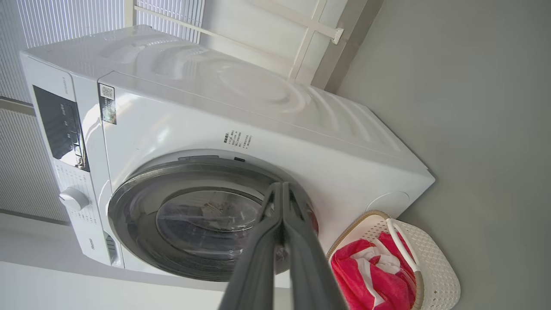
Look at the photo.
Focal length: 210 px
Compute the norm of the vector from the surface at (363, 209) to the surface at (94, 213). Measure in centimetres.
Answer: The distance is about 64.2 centimetres.
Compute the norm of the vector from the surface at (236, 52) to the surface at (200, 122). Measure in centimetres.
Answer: The distance is about 92.7 centimetres.
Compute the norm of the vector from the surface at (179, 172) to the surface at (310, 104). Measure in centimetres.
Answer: The distance is about 37.3 centimetres.
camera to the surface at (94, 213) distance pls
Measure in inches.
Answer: 19.3 inches, roughly.
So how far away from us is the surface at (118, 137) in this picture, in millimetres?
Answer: Its depth is about 378 millimetres.
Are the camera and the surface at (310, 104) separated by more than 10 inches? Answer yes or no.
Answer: Yes.
